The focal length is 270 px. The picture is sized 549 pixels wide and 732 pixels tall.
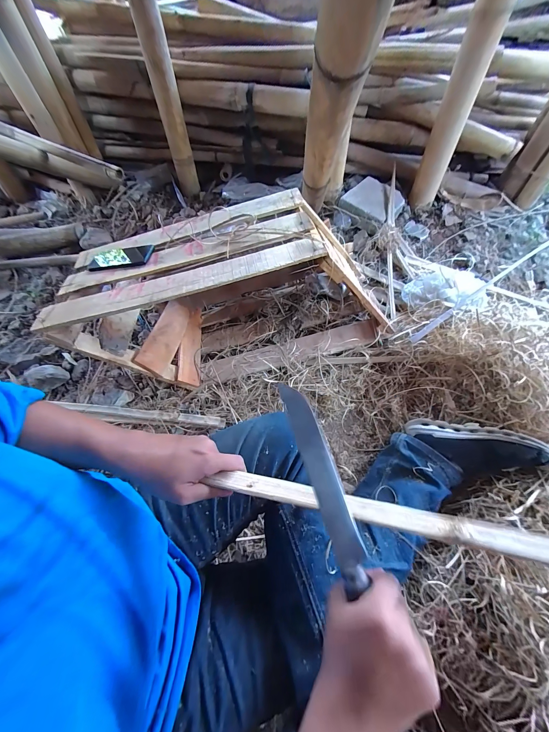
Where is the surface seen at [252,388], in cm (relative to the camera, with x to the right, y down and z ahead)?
(-6.3, 6.4, 76.8)

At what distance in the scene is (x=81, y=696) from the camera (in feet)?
0.691

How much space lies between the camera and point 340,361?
2.565ft

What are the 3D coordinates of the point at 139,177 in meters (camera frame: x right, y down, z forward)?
(-0.683, -0.953, 1.341)

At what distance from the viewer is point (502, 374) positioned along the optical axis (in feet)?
1.983

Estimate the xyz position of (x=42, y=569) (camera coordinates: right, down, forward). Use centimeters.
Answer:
(-19.4, 17.0, 22.4)

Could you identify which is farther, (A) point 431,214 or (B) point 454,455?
(A) point 431,214

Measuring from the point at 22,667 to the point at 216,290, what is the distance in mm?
858

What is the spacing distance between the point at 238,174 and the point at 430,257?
3.093 ft

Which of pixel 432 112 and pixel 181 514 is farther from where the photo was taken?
pixel 432 112

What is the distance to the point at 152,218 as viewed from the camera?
119.8 cm

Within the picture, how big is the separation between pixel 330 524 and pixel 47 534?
10.07 inches

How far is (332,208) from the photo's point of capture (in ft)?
3.607

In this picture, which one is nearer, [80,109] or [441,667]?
[441,667]

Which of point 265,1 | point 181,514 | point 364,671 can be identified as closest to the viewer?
point 364,671

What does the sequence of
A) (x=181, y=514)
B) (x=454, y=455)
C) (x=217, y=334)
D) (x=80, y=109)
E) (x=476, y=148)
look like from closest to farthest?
(x=181, y=514), (x=454, y=455), (x=217, y=334), (x=476, y=148), (x=80, y=109)

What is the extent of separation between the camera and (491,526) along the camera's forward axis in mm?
244

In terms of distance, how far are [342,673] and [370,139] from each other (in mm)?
1498

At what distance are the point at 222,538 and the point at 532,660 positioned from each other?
495 millimetres

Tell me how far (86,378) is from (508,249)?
61.79 inches

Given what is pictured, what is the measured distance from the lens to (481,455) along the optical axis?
0.577 metres

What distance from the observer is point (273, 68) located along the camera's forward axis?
1003mm

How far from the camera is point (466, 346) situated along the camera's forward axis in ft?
2.117
